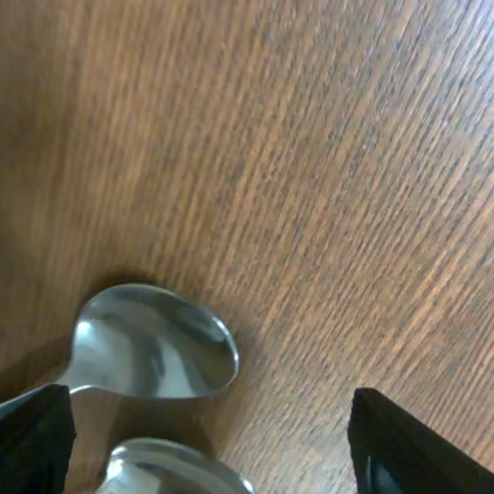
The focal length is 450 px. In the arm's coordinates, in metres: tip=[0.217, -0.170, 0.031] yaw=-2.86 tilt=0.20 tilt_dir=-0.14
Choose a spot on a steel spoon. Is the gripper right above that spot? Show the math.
Steel spoon: pixel (153, 343)
Where the gripper would land: (231, 314)
Offset right in the picture ≈ -0.024 m
Offset up in the picture ≈ -0.012 m
Picture right, in the arm's axes = (cos(yaw), sin(yaw)) = (cos(-2.86), sin(-2.86)) = (-0.961, -0.278)
Picture up, in the arm's axes = (-sin(yaw), cos(yaw)) = (0.278, -0.961)
Move = offset right × picture right + offset up × picture up = -0.024 × (-0.961, -0.278) + (-0.012) × (0.278, -0.961) = (0.020, 0.018) m
Goal = tip + move = (0.217, -0.170) + (0.020, 0.018) = (0.237, -0.152) m
Distance to move = √(0.020² + 0.018²) = 0.027 m
Lined up (within 0.02 m)? 0.027 ≥ 0.02, so no
